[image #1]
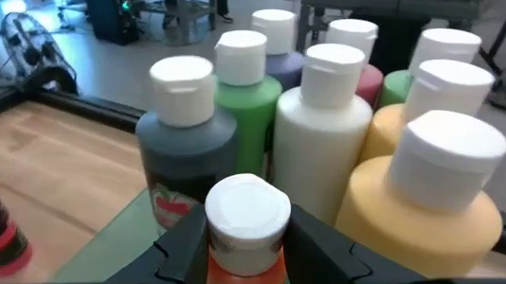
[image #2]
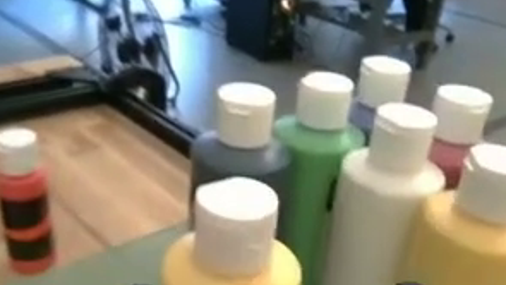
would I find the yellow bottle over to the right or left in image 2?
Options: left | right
right
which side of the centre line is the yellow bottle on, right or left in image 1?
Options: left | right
right
